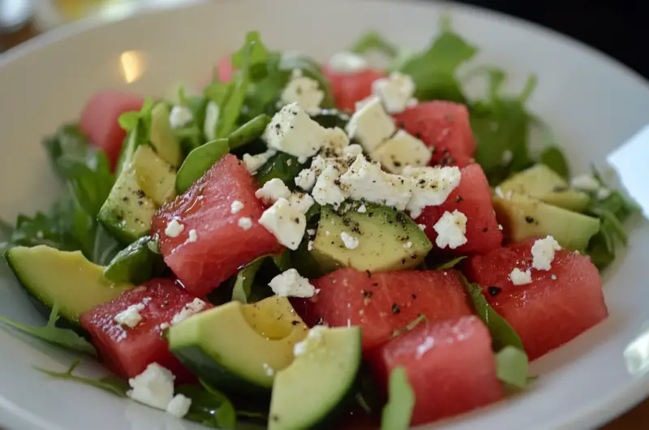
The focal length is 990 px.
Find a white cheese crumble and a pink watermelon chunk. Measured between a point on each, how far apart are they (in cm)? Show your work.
White cheese crumble: at (294, 132), depth ≈ 24.7 cm
Pink watermelon chunk: at (384, 301), depth ≈ 22.0 cm
Difference in the image plane ≈ 4.5 cm
Depth difference = 24.7 - 22.0 = 2.7 cm
Distance = √(difference in the image plane² + depth difference²) = √(4.5² + 2.7²) = 5.2 cm
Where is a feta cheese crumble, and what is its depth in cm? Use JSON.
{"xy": [371, 125], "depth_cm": 26.1}
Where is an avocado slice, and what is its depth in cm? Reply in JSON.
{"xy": [238, 344], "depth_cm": 21.1}
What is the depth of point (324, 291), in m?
0.225
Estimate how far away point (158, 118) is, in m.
0.272
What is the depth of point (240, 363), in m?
0.210
